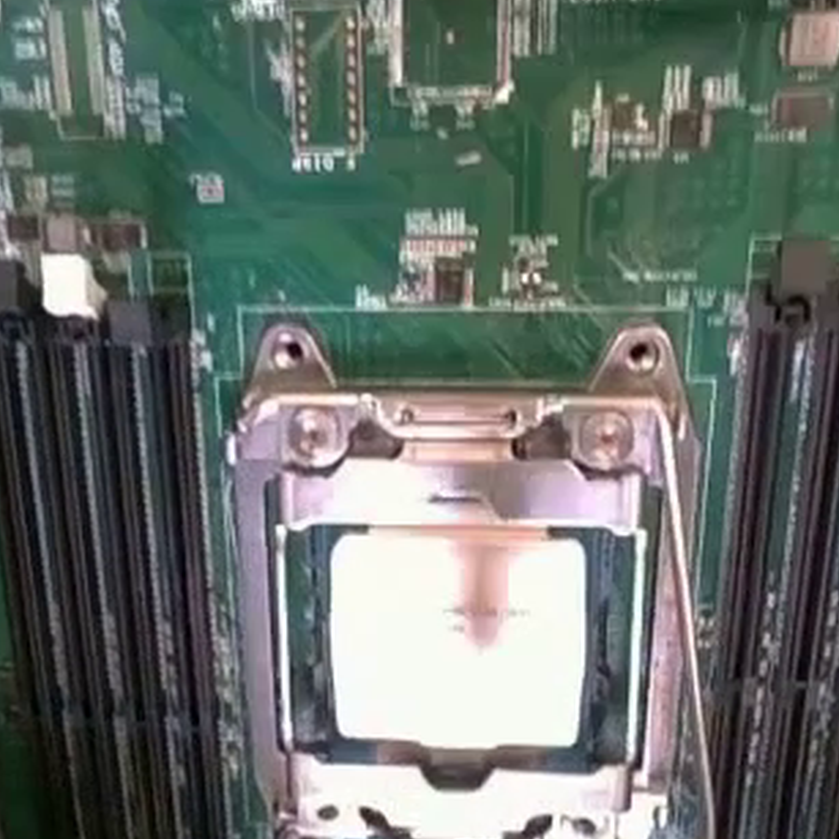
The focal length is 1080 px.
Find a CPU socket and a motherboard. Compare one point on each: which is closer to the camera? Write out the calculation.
CPU socket: at (465, 629), depth ≈ 18.1 cm
Motherboard: at (780, 260), depth ≈ 14.6 cm
Compare the depths: 14.6 < 18.1
Answer: motherboard
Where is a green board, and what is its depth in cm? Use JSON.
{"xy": [591, 129], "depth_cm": 15.9}
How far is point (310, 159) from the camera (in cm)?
16.6
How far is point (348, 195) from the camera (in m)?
0.167
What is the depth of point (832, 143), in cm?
15.6
